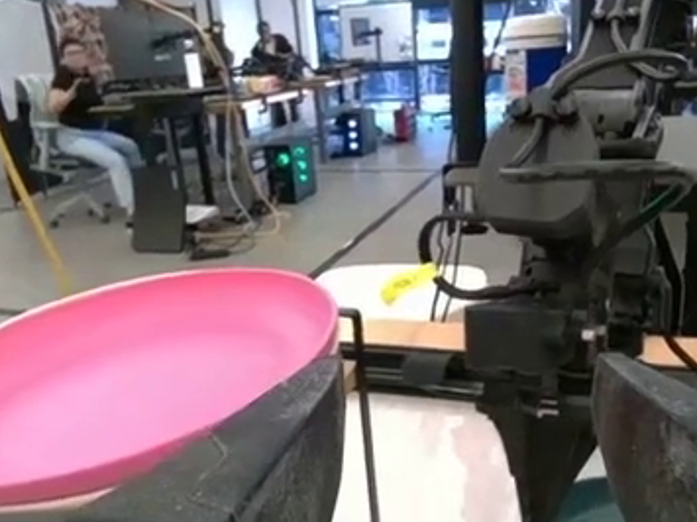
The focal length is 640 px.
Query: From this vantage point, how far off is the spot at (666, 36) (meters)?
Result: 0.498
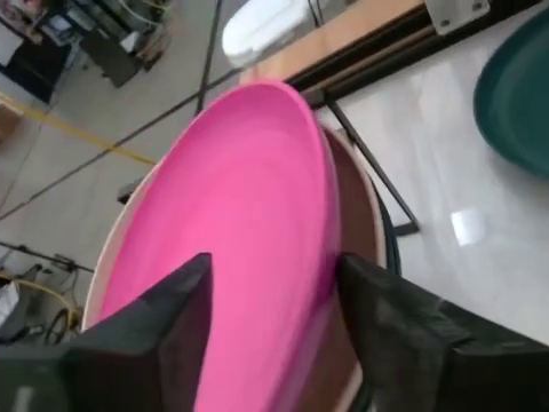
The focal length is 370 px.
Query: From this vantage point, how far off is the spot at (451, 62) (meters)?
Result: 0.399
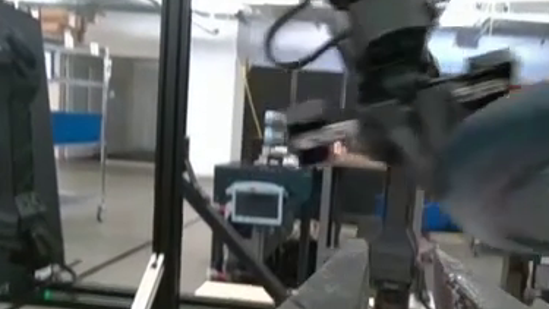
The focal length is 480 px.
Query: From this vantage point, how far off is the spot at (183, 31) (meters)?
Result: 0.729
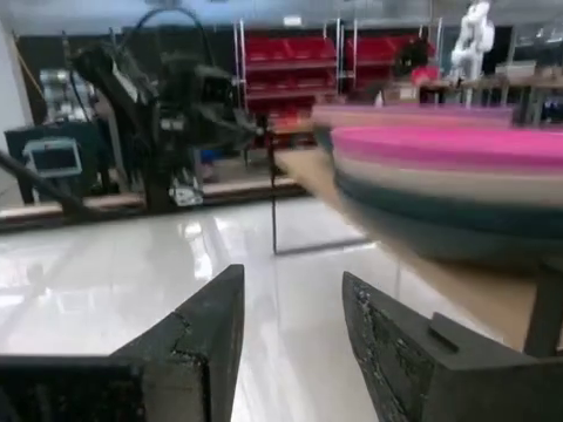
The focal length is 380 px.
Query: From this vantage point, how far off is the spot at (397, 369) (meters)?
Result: 0.074
